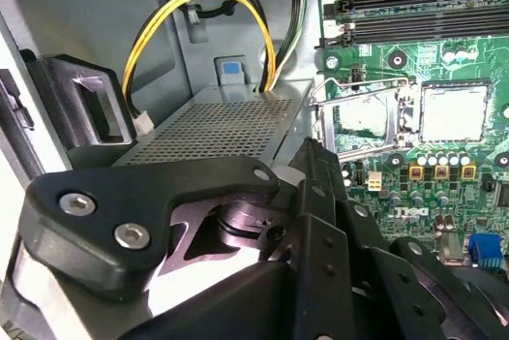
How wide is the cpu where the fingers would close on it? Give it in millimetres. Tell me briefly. I'd put it at 40 mm.
